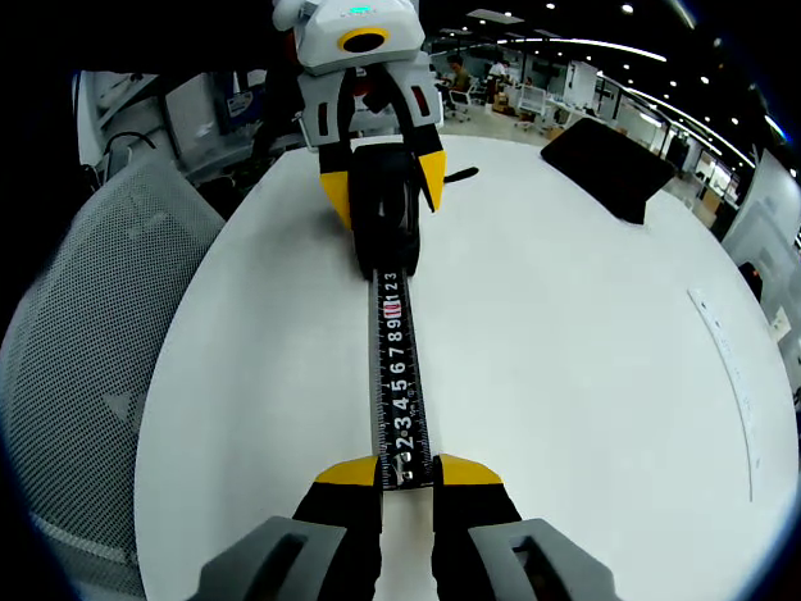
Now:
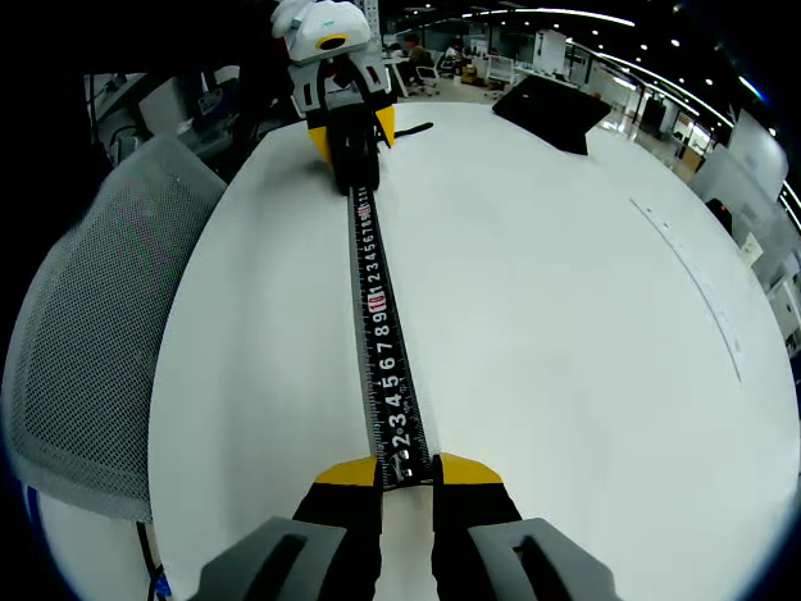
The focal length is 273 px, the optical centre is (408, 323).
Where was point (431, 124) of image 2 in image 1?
[475, 170]
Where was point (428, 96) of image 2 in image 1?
[460, 123]
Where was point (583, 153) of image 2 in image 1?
[640, 222]
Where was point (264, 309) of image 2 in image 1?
[245, 455]
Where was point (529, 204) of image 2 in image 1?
[595, 317]
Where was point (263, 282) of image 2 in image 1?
[243, 411]
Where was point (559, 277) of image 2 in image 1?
[616, 439]
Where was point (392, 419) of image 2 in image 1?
moved
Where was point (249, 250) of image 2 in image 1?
[229, 348]
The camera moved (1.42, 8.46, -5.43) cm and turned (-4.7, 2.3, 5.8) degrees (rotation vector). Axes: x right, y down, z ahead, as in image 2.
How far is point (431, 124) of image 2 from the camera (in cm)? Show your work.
In image 1: (475, 170)
Lens distortion: too large to triangulate
Estimated depth: about 34.2 cm
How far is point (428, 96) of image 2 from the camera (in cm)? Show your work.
In image 1: (460, 123)
Lens distortion: too large to triangulate
Estimated depth: about 261.9 cm
